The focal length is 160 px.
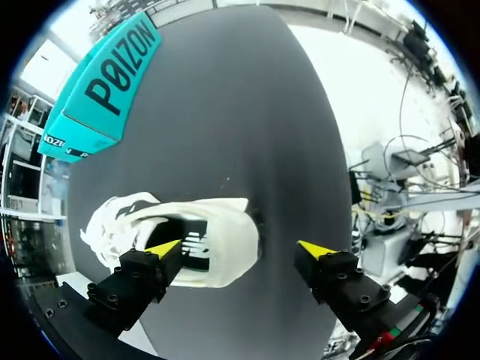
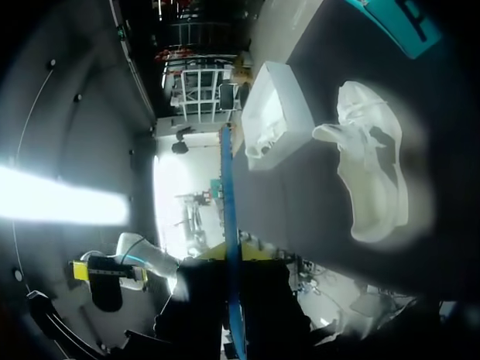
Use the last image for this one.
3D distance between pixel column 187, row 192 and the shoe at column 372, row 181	4769 millimetres
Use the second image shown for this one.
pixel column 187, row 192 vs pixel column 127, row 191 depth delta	905 millimetres
